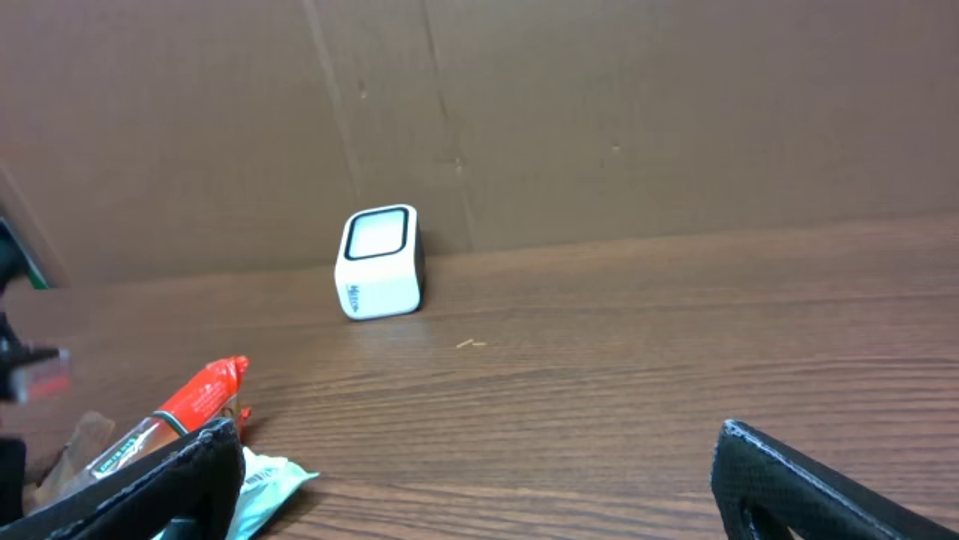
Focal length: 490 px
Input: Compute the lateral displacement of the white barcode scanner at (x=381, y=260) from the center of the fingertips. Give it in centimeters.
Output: 10.4 left
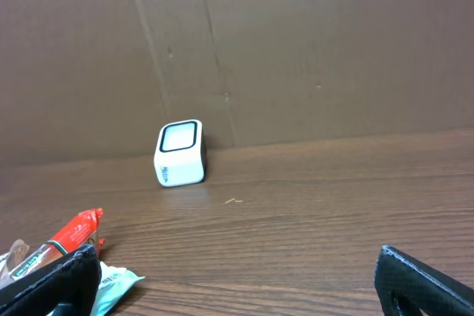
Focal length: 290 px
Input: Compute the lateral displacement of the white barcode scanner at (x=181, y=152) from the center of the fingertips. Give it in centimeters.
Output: 10.4 left
